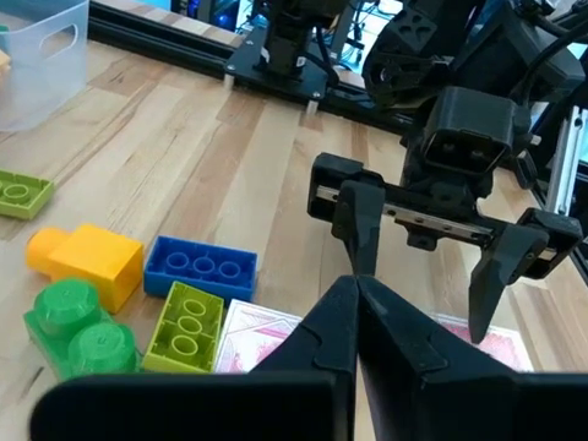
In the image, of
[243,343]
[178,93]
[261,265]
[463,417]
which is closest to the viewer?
[463,417]

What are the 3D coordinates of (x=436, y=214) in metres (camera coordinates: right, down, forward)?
(0.100, -0.004, 0.270)

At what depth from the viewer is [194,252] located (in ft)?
0.86

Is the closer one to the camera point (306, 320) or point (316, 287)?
point (306, 320)

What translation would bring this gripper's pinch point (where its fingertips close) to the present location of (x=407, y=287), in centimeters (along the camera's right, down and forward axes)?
(7.3, 3.3, 20.3)

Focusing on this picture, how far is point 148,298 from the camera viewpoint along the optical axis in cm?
24.9

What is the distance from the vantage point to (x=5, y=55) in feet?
0.97

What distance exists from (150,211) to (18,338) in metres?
0.12

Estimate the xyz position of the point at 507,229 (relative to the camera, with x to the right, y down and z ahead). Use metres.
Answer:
(0.136, 0.006, 0.241)

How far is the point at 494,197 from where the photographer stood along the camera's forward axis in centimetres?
46.1

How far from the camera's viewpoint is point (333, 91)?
0.52 metres

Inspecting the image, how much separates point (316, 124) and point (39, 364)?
0.37 m

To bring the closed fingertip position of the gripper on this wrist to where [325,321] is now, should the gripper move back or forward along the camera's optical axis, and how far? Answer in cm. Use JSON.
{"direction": "back", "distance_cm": 3.3}

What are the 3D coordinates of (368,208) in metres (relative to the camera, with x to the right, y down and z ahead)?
(0.048, -0.007, 0.253)

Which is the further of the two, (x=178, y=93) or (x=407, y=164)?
(x=178, y=93)

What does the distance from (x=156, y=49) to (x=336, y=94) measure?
0.23m

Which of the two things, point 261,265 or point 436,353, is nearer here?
point 436,353

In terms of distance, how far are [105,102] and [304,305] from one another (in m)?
0.29

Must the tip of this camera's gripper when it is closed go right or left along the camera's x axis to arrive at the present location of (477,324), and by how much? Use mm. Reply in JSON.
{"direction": "right", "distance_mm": 90}

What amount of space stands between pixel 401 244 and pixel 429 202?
8.9 centimetres

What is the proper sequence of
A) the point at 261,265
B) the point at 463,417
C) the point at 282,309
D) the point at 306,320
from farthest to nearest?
1. the point at 261,265
2. the point at 282,309
3. the point at 306,320
4. the point at 463,417

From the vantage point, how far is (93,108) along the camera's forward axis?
1.286 feet

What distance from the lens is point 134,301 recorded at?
0.807 ft

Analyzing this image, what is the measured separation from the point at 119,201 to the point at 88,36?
0.31m

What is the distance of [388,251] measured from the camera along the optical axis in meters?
0.34

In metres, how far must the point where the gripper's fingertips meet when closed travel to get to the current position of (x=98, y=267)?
0.17

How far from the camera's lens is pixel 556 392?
0.03 m
